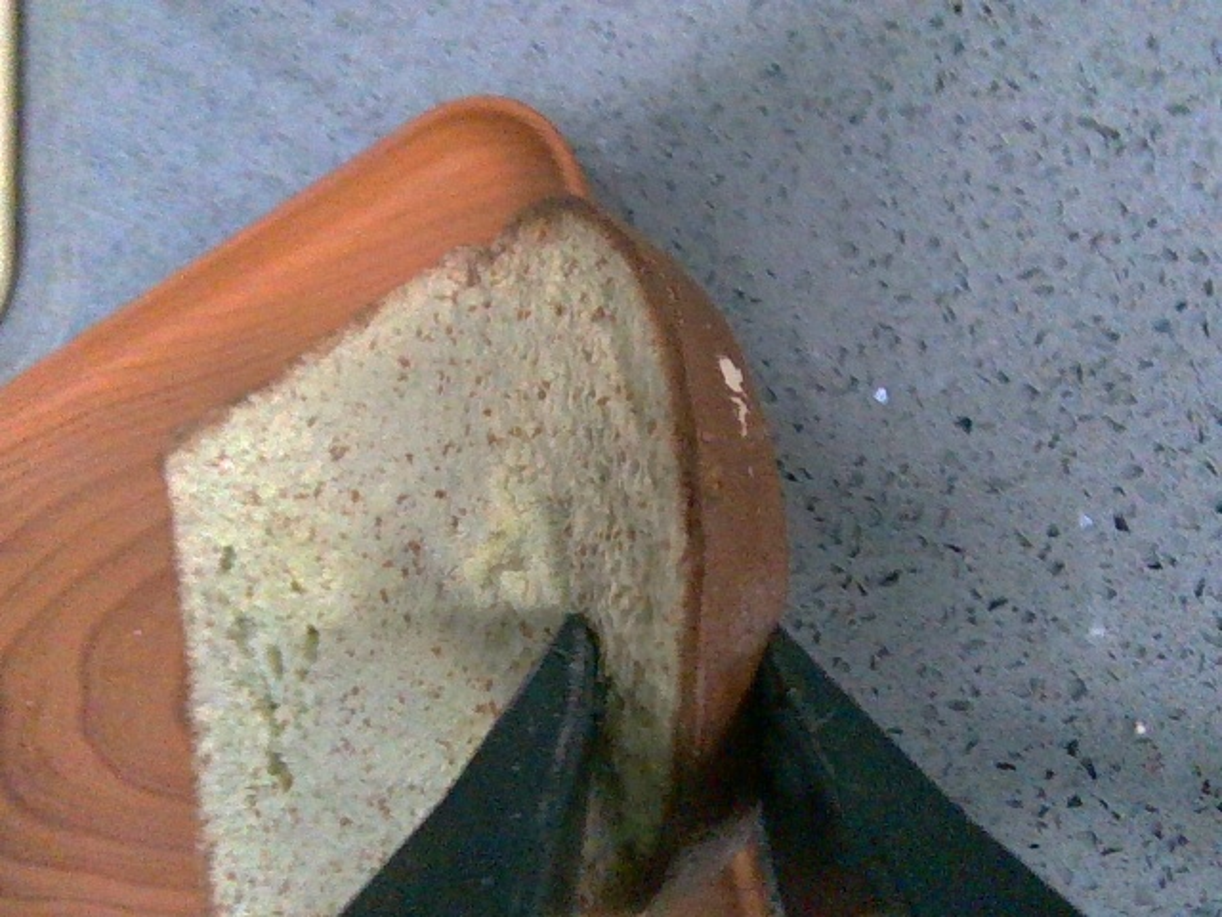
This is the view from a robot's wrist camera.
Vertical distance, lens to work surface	5.2 inches
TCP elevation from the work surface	1.5 inches
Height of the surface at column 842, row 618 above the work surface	0.0 inches
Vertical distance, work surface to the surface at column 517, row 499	1.6 inches
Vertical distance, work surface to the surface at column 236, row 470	1.2 inches
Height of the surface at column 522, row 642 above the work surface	1.6 inches
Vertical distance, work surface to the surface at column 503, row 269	1.7 inches
